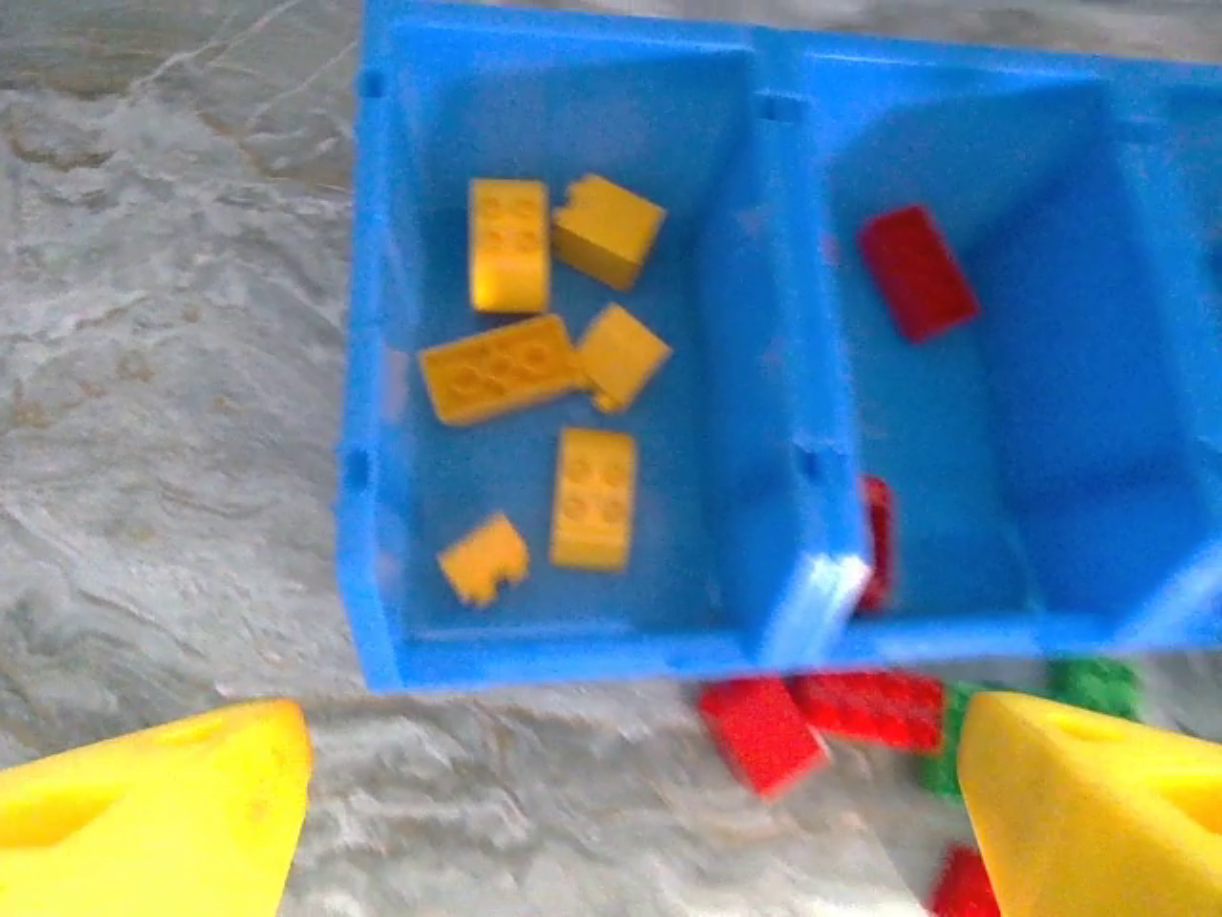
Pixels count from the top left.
Reading the photo row by row from the bottom, which of the small yellow plastic two-stud brick near (493,554) or the yellow lego near (604,230) would you reach first? -> the small yellow plastic two-stud brick
If the small yellow plastic two-stud brick near (493,554) were set centered on the red lego near (919,276), would some of the red lego near (919,276) still show around it when seen from above? -> yes
Suppose an object were set at the exact midpoint of the yellow lego near (604,230) and the red lego near (919,276). Would it show up right of the yellow lego near (604,230) in the image? -> yes
Starting at the red lego near (919,276) and applying the offset to the small yellow plastic two-stud brick near (493,554) twice, on which side of the small yellow plastic two-stud brick near (493,554) do you land, left or right? -> left
If only a small saucer is free to put one down on, which would fit on it more easily, the small yellow plastic two-stud brick near (493,554) or the red lego near (919,276)? -> the small yellow plastic two-stud brick
